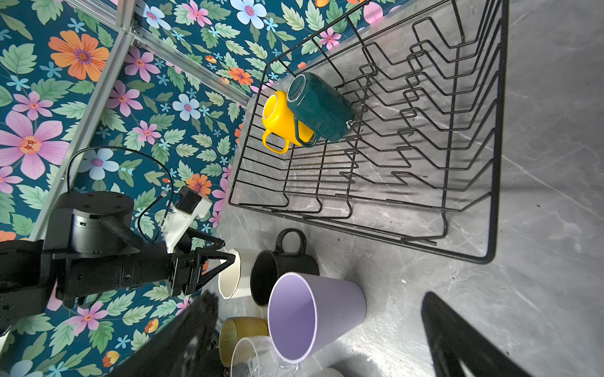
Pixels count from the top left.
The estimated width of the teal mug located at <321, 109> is 10.2 centimeters.
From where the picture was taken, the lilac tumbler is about 23.0 centimeters away.
